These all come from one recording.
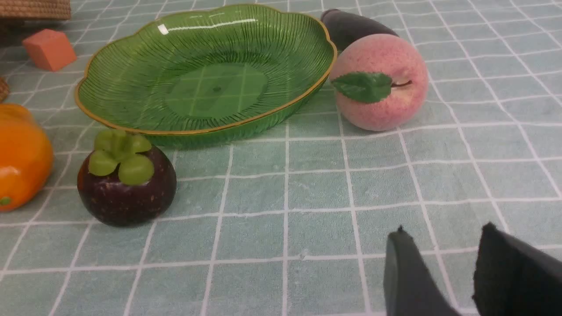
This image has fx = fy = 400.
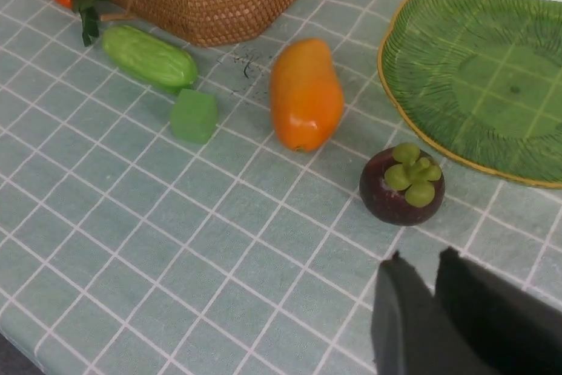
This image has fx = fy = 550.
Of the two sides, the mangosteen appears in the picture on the right.
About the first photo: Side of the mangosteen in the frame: left.
